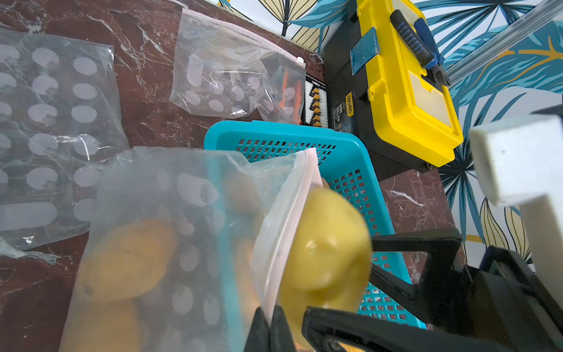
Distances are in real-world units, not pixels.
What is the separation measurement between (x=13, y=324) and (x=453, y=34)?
96.7 cm

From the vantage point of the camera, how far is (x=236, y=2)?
521mm

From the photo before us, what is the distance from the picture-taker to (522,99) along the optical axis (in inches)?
24.90

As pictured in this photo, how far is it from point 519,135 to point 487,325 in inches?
3.19

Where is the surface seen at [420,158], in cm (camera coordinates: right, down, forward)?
(23.4, -2.7, 41.7)

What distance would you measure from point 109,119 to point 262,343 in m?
0.34

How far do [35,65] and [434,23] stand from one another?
80.6cm

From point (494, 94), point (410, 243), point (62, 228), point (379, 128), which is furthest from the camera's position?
point (494, 94)

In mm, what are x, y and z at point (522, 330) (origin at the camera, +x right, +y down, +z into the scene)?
(98, 59, 101)

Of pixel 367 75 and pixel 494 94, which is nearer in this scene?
pixel 367 75

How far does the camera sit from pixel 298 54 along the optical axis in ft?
1.88

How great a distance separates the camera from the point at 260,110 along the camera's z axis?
437mm

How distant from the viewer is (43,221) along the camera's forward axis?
0.23 m

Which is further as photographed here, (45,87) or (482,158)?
(45,87)

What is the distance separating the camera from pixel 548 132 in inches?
3.56

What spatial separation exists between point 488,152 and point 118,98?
0.39 m

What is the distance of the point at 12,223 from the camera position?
0.722 ft

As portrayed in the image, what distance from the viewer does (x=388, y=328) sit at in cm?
10.3

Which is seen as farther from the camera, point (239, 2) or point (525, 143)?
point (239, 2)

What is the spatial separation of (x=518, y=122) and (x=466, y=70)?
32.56 inches

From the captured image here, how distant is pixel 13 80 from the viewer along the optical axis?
26.0 cm

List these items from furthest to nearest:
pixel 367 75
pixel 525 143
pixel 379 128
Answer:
pixel 367 75 → pixel 379 128 → pixel 525 143

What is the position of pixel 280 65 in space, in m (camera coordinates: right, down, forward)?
(-0.003, -0.209, 0.483)
